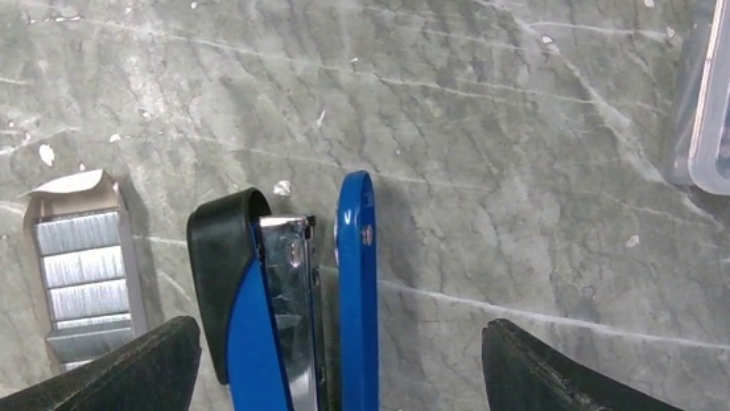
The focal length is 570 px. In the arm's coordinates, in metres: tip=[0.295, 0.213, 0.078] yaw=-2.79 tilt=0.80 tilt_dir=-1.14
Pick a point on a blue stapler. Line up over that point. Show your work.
Blue stapler: at (306, 402)
Spot straight below the gripper: (352, 310)
Gap right in the picture ~ -0.017 m
Gap up in the picture ~ -0.034 m
Picture right, in the arm's axes = (cos(yaw), sin(yaw)) = (cos(-2.79), sin(-2.79)) = (-0.939, -0.344)
Picture up, in the arm's axes = (-sin(yaw), cos(yaw)) = (0.344, -0.939)
Move = gap right * picture right + gap up * picture up = -0.017 * (-0.939, -0.344) + (-0.034) * (0.344, -0.939) = (0.004, 0.038) m
Goal = tip + move = (0.295, 0.213) + (0.004, 0.038) = (0.299, 0.251) m
Length of the move = sqrt(0.004**2 + 0.038**2) = 0.038 m
Lined up before moving (within 0.02 m)? 0.038 >= 0.02, so no
